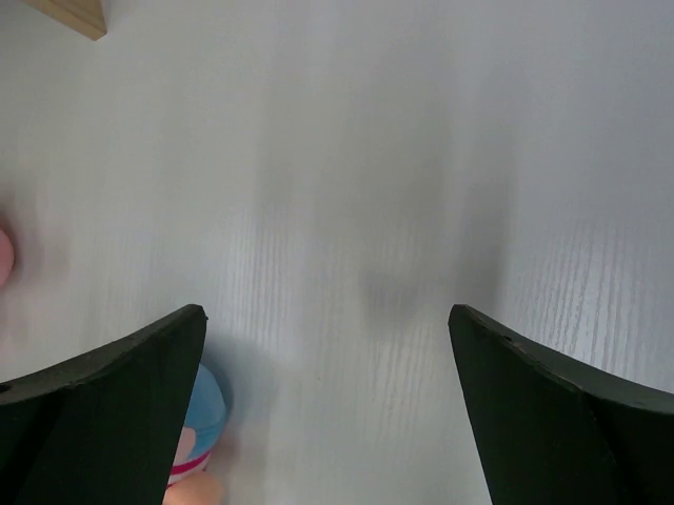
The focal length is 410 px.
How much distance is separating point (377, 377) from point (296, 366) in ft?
0.18

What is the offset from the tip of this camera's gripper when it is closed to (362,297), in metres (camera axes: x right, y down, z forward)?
(0.020, 0.005, 0.106)

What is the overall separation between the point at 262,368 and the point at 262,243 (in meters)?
0.09

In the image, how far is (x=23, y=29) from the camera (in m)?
0.36

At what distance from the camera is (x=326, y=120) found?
26.3 centimetres

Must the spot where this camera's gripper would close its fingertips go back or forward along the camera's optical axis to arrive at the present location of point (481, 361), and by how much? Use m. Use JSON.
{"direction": "back", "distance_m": 0.030}

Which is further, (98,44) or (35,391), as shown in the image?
(98,44)

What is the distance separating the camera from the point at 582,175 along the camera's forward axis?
21.4cm

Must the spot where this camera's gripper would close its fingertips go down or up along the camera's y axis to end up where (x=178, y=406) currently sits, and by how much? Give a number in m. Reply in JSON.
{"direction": "down", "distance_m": 0.025}

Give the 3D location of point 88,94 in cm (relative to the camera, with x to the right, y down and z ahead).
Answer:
(-20.4, -13.3, 33.6)

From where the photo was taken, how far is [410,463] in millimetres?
246

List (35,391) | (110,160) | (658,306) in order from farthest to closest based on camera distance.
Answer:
(110,160) > (658,306) > (35,391)

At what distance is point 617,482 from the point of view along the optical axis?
0.07 metres

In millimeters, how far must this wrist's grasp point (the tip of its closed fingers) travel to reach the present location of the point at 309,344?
125

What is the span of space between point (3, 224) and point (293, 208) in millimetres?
294

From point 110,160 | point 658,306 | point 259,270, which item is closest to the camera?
point 658,306

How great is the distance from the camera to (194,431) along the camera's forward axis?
9.48 inches

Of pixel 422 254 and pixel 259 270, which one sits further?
pixel 259 270

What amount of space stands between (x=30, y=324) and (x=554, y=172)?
426 millimetres

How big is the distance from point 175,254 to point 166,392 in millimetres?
208

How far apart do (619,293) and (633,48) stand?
0.12 m

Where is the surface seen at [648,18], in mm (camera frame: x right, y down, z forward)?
(155, -119, 204)

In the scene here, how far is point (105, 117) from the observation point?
0.33 m

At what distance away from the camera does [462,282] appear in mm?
235

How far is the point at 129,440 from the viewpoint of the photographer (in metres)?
0.09

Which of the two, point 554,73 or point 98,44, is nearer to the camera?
point 554,73

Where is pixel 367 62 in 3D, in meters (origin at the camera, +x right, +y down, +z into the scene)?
(0.019, -0.120, 0.254)
